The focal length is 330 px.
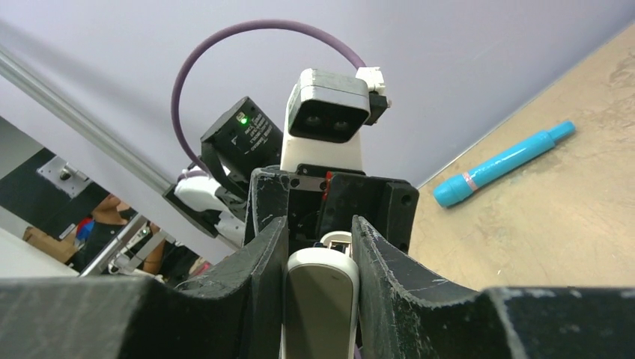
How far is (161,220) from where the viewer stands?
39.41 inches

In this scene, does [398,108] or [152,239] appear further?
[152,239]

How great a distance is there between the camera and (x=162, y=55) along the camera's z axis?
0.632 metres

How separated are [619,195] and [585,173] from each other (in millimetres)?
61

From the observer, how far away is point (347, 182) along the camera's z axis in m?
0.212

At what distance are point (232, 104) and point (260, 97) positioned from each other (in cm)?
6.2

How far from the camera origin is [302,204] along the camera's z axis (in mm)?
225

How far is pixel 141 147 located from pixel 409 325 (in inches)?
30.84

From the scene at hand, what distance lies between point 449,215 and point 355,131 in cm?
43.1

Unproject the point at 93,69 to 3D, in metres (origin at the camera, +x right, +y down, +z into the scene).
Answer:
(-0.460, -0.228, 0.641)

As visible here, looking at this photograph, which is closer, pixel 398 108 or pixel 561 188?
pixel 561 188

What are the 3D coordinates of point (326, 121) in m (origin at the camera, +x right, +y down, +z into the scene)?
(0.002, -0.039, 0.201)

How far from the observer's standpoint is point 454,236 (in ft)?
1.766

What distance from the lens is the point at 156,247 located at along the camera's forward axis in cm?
119.6

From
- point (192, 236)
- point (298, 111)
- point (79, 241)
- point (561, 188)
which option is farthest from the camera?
point (79, 241)

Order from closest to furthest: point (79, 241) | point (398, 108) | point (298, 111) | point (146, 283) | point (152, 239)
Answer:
point (146, 283) → point (298, 111) → point (398, 108) → point (152, 239) → point (79, 241)

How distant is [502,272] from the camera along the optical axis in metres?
0.434

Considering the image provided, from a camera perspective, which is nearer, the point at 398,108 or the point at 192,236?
the point at 398,108

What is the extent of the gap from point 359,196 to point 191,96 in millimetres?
571

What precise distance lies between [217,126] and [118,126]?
1.838 feet

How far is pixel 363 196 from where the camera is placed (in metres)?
0.219

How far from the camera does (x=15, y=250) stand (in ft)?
7.680

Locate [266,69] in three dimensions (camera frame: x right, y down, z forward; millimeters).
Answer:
(-114, -228, 648)
